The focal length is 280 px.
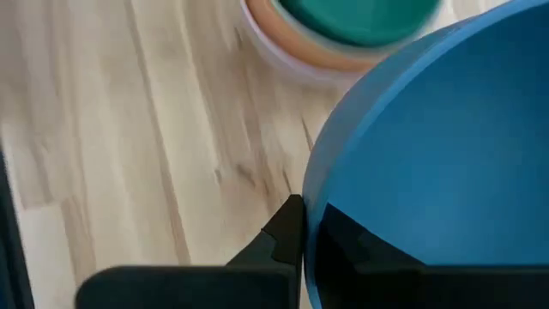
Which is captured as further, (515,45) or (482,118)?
(482,118)

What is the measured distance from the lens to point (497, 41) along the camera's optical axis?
10.2 cm

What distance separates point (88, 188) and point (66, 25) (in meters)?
0.169

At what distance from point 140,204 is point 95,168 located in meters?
0.057

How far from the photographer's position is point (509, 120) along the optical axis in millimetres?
126

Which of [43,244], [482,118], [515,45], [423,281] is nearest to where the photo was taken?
[423,281]

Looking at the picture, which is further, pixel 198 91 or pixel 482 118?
pixel 198 91

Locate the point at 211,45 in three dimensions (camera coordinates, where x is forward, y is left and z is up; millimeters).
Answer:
(309, 72, 124)

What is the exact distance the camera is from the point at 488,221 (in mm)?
140

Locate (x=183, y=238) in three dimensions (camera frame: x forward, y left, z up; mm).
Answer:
(284, 96, -84)

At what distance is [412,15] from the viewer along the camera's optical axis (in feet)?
0.704

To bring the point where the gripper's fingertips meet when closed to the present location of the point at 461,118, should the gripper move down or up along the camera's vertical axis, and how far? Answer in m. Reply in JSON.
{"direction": "up", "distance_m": 0.036}

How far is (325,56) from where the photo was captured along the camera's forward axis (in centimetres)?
21.4

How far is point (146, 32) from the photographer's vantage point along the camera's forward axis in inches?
11.69

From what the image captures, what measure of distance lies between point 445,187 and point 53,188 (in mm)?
328

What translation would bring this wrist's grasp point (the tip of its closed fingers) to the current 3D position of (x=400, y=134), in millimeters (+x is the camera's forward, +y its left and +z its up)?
(11, -43, 28)

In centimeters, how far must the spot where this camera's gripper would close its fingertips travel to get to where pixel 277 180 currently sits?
19.9

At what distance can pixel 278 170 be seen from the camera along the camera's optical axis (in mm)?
309

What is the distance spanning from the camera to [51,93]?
27.4 cm

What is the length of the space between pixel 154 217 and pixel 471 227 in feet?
0.870

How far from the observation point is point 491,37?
101 millimetres

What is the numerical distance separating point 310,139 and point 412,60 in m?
0.248

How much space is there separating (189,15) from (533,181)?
1.080 feet

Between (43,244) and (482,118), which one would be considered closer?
(482,118)

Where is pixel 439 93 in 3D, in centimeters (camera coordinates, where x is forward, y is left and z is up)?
(11.4, -6.8, 2.6)

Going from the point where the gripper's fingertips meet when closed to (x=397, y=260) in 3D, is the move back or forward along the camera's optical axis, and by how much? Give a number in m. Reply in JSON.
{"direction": "back", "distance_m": 0.050}

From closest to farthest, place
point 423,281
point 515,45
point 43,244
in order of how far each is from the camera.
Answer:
point 423,281, point 515,45, point 43,244
